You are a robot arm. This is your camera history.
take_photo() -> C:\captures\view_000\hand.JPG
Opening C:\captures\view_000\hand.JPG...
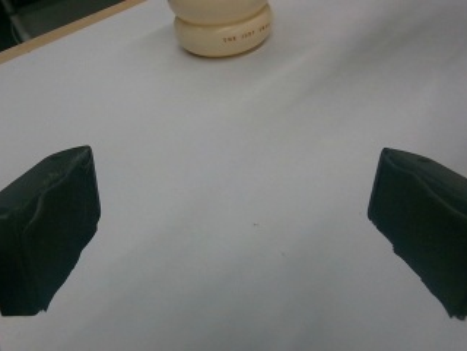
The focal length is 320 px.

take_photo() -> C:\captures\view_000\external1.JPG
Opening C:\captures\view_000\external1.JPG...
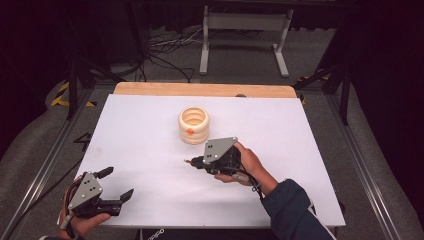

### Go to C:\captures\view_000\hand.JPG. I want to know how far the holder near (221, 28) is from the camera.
About 11.6 inches.

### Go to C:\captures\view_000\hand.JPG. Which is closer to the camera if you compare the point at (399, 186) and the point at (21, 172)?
The point at (399, 186).

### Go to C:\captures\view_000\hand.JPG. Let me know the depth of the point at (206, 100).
About 10.8 inches.

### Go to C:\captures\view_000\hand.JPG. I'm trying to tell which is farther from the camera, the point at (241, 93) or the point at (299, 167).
The point at (241, 93).

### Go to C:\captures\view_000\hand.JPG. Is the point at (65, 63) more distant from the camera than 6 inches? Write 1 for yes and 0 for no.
1

